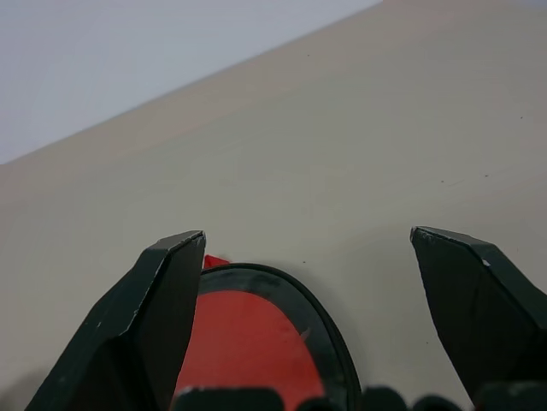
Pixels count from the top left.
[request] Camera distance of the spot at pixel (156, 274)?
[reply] Along the camera's viewing axis, the spot at pixel (156, 274) is 2.7 inches out.
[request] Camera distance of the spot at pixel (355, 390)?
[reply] Along the camera's viewing axis, the spot at pixel (355, 390) is 5.8 inches out.
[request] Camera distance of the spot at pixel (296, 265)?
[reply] Along the camera's viewing axis, the spot at pixel (296, 265) is 8.5 inches out.
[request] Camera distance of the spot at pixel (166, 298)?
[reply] Along the camera's viewing axis, the spot at pixel (166, 298) is 2.7 inches out.
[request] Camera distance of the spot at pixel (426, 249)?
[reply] Along the camera's viewing axis, the spot at pixel (426, 249) is 3.7 inches out.
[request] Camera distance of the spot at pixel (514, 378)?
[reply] Along the camera's viewing axis, the spot at pixel (514, 378) is 2.4 inches out.
